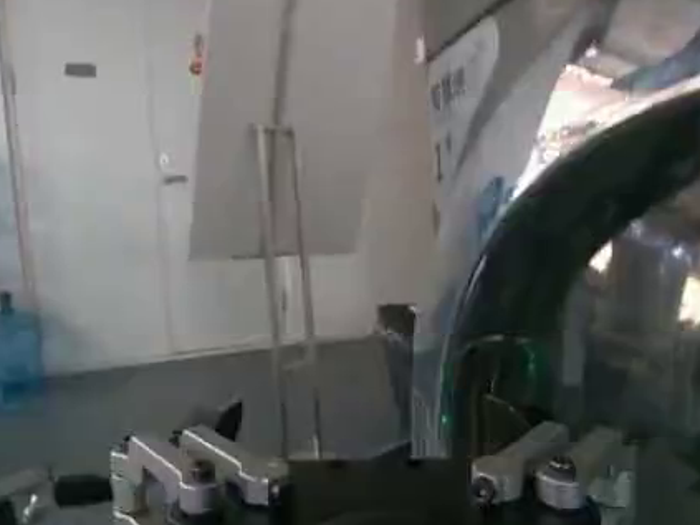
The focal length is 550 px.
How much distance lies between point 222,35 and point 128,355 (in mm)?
2191

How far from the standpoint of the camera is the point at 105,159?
2888mm

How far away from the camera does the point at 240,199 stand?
4.682ft

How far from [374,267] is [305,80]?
1.956 m

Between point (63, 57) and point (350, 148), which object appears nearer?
point (350, 148)

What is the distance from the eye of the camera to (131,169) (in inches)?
115.27

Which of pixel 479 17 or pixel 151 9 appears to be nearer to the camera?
pixel 479 17

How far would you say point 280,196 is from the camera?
1477mm

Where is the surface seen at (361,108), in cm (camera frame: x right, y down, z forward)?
(3.1, -42.3, 152.9)

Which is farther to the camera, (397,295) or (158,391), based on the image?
(397,295)

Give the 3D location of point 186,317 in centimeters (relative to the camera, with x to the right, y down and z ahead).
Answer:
(-91.9, 30.7, 304.6)

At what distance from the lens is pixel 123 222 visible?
292.6 centimetres

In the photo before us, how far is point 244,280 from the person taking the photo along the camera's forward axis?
312.6cm

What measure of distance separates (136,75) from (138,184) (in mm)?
575

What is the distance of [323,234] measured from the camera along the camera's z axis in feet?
5.223

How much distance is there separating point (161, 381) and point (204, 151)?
1.747m

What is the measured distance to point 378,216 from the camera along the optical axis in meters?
3.279
